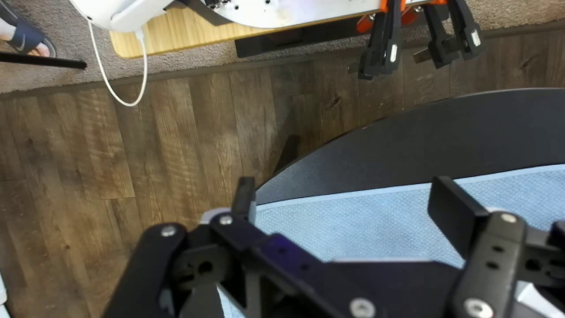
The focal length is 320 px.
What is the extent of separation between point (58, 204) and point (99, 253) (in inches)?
11.95

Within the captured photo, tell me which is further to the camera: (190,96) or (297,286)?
(190,96)

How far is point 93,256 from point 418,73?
66.66 inches

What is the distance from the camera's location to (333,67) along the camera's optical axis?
1.252 m

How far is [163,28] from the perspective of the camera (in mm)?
450

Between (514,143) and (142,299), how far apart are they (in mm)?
470

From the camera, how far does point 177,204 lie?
1.469 meters

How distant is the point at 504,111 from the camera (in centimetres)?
40.6

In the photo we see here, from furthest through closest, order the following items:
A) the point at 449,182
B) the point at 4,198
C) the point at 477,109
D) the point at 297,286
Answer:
the point at 4,198 → the point at 477,109 → the point at 449,182 → the point at 297,286

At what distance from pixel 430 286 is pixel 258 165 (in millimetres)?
1306

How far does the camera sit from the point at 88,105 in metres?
1.397

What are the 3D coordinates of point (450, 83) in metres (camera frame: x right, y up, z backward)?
(0.630, 0.290, -1.232)

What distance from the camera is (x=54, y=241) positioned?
1600 mm

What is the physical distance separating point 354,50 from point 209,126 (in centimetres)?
65.8

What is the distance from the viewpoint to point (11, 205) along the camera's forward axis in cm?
157.2

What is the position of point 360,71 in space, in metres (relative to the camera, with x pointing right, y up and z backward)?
(0.120, 0.140, -0.512)

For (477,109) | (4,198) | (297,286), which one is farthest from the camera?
(4,198)

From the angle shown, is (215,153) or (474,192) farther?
(215,153)

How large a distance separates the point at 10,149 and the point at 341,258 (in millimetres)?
1703

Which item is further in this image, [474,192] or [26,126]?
[26,126]

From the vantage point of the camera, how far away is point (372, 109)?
1278 millimetres

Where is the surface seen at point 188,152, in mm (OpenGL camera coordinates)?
(-415, 32, -1399)

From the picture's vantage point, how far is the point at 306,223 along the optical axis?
0.458 meters
